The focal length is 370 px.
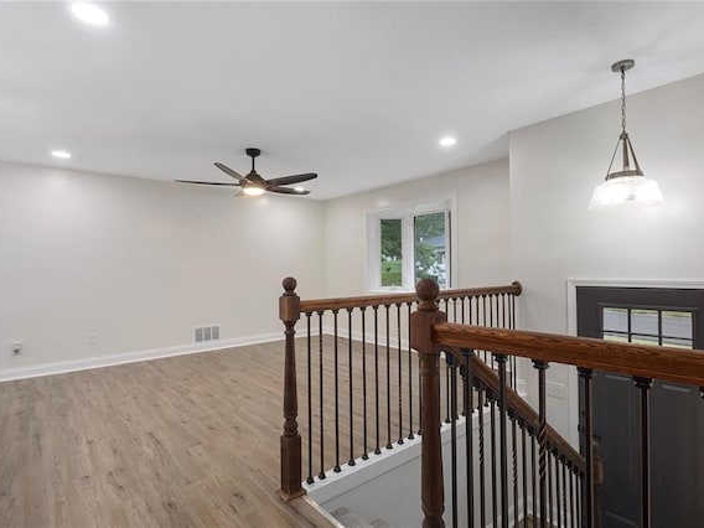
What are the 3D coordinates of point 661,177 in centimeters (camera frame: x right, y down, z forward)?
(225, -62, 256)

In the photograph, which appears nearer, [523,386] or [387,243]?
[523,386]

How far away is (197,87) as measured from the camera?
2.68m

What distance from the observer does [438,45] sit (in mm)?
2136

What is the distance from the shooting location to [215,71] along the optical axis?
96.7 inches

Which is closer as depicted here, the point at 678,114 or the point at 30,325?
the point at 678,114

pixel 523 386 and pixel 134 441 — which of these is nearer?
pixel 134 441

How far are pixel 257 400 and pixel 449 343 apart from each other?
280 centimetres

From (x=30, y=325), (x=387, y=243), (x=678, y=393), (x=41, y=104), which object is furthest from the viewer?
(x=387, y=243)

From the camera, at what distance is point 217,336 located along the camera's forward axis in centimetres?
576

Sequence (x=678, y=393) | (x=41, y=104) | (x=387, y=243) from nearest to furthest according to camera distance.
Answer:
(x=678, y=393)
(x=41, y=104)
(x=387, y=243)

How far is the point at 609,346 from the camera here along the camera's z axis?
0.85m

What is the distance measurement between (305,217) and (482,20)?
5.14 m

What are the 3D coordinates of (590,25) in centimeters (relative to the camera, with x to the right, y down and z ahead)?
(130, -130, 194)

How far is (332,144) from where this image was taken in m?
3.87

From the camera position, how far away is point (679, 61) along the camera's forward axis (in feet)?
7.40

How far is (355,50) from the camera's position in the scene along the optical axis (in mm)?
2195

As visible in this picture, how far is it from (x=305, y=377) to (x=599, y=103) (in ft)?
12.5

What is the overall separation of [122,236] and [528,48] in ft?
16.8

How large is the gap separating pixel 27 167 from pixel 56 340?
6.80ft

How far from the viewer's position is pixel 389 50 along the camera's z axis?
219 centimetres

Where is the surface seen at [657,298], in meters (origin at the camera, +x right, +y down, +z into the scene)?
(2.23, 0.25, 2.57)

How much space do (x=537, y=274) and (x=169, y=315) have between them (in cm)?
482
